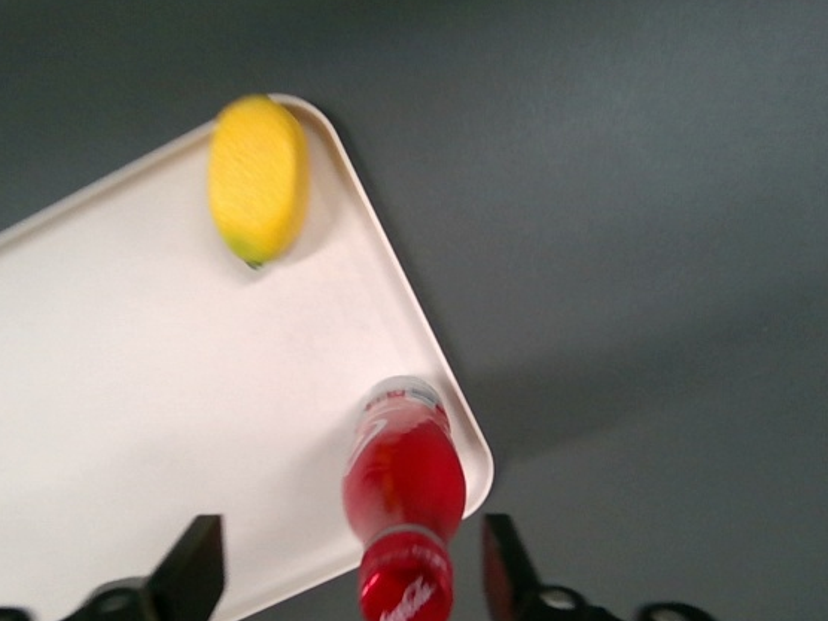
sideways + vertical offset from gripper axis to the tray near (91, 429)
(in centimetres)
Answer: It's 16.7 cm to the left and 2.6 cm down.
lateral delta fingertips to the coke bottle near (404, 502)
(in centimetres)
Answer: Approximately 1.7 cm to the right.
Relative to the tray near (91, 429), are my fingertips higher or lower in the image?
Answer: In the image, the fingertips appear lower than the tray near (91, 429).
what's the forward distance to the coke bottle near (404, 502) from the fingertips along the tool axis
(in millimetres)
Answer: 39 mm forward.
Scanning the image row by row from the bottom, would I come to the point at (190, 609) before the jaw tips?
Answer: Yes.
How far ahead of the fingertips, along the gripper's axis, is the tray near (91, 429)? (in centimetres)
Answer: 18.8 cm ahead.
